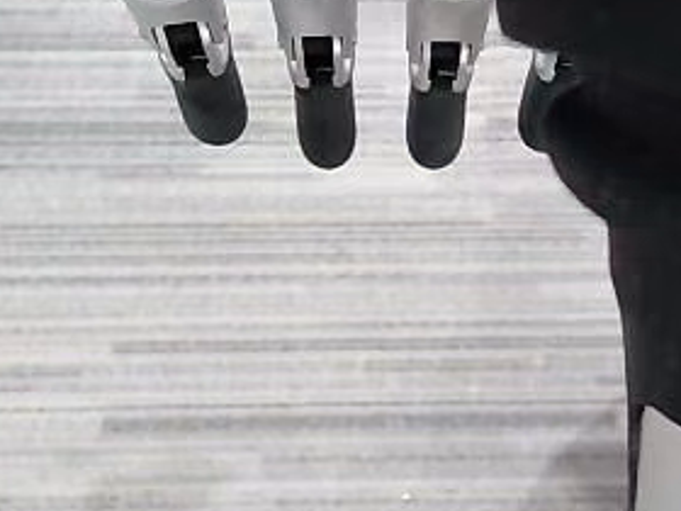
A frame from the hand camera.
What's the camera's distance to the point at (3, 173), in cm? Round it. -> ~65 cm
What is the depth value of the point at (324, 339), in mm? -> ~569 mm
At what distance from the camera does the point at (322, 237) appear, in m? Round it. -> ~0.61 m
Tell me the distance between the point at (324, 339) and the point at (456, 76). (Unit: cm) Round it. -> ~40 cm
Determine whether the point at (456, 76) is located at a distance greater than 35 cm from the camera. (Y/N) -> N
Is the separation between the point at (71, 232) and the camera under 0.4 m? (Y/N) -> N
